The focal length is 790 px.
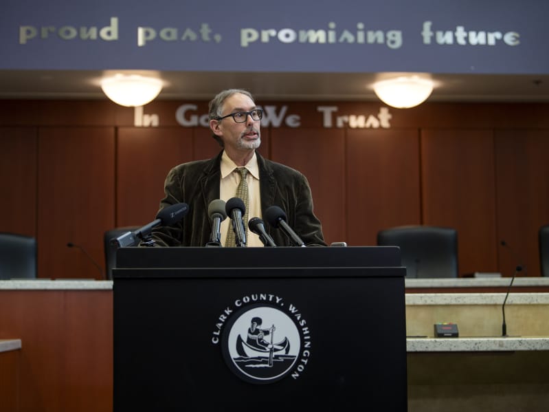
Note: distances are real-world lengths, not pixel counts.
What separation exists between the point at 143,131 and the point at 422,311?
15.9 ft

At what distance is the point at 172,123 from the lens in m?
7.75

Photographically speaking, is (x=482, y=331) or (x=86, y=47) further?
(x=86, y=47)

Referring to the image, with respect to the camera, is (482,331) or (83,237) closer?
(482,331)

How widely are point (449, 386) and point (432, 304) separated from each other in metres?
0.43

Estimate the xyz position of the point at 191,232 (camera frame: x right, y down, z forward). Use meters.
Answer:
(-0.28, 0.09, 2.64)

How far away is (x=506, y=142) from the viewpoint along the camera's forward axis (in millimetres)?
8000

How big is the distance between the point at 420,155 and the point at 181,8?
2.91m

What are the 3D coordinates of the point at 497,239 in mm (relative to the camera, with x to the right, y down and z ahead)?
(2208, 334, 7912)

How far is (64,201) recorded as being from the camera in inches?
299

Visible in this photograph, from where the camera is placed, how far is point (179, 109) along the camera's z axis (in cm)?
775

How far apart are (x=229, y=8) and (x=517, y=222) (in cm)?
363

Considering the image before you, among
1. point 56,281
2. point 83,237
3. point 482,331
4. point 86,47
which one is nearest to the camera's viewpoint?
point 482,331

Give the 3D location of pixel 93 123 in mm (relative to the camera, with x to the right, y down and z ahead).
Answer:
(-1758, -799, 7681)

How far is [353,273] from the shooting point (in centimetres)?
177

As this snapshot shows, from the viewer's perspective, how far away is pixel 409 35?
6.44 m

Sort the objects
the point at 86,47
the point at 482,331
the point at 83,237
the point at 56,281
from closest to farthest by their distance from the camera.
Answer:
the point at 482,331 < the point at 56,281 < the point at 86,47 < the point at 83,237

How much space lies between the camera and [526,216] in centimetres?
794

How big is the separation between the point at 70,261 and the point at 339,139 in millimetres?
2863

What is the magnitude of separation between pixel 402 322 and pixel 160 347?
0.54m

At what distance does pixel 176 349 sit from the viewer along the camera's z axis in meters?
1.73

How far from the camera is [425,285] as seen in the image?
510 cm

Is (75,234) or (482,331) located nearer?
(482,331)
